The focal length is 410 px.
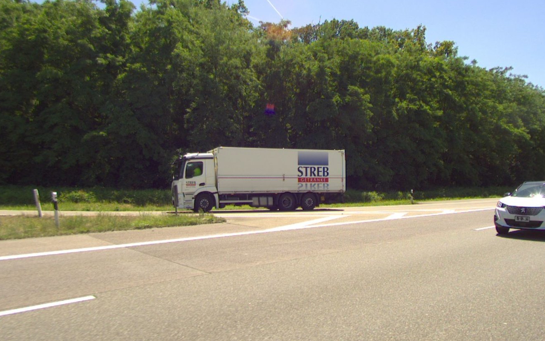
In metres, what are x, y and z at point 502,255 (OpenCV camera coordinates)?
(4.58, 1.63, 8.35)

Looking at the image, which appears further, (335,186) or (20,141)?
(20,141)

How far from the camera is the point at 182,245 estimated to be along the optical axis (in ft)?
30.8

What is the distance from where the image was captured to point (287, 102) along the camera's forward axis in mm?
37953

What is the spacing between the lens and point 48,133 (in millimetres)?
30066

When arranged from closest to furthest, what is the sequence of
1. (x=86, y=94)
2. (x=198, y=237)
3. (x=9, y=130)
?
(x=198, y=237) < (x=86, y=94) < (x=9, y=130)

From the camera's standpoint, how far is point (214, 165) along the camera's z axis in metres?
21.2

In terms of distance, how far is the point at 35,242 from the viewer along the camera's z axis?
31.5 feet

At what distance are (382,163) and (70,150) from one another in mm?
27532

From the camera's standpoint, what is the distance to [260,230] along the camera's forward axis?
1217 centimetres

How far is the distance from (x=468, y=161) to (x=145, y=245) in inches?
1802

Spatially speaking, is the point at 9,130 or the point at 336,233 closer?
the point at 336,233

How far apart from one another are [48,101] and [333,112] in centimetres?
2280

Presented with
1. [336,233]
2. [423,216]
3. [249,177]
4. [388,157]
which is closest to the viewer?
[336,233]

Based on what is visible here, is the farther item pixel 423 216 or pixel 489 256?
pixel 423 216

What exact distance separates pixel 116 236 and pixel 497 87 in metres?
60.2

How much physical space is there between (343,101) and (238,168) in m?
16.9

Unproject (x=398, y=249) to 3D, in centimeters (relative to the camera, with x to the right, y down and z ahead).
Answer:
(270, 164, 896)

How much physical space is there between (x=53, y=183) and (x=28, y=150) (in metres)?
2.95

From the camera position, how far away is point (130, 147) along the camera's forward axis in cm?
3206

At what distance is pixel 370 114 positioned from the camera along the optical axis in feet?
127

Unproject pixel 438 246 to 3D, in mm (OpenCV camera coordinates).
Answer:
(3764, 1666, 9501)

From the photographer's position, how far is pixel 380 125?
145ft
